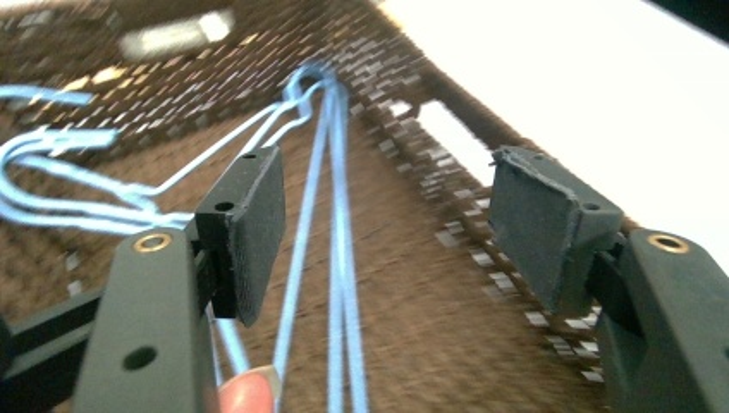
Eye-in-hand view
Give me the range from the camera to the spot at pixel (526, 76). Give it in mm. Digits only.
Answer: 437
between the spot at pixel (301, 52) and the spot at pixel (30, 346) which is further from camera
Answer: spot at pixel (301, 52)
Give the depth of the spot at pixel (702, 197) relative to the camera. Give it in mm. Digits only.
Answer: 350
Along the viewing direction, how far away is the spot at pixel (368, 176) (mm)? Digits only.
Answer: 321
